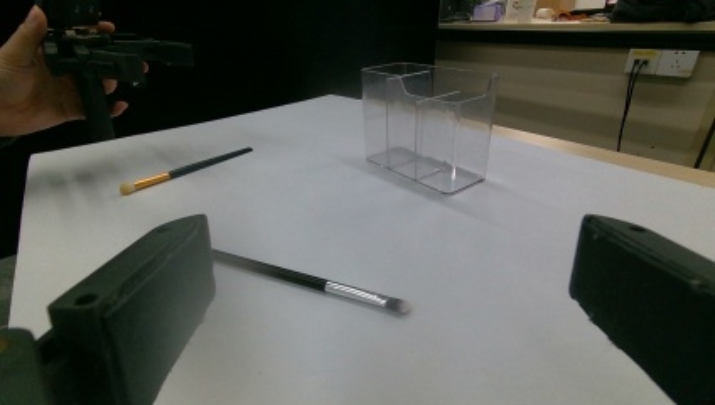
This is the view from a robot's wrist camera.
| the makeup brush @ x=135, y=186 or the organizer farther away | the makeup brush |
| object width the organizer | 0.131 m |
